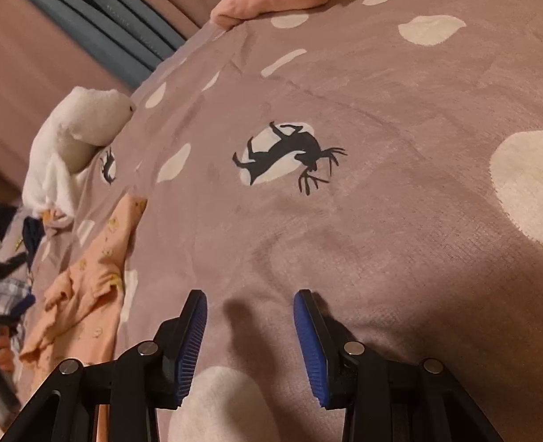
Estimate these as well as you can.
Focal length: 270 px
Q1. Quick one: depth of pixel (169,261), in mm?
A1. around 205 millimeters

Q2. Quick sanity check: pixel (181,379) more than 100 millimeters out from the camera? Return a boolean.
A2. false

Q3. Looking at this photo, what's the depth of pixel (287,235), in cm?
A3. around 14.5 centimeters

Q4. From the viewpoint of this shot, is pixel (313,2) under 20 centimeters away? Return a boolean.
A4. false

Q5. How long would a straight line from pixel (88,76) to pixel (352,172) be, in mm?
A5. around 1489 millimeters

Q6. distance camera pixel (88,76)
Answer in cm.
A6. around 102.1 centimeters

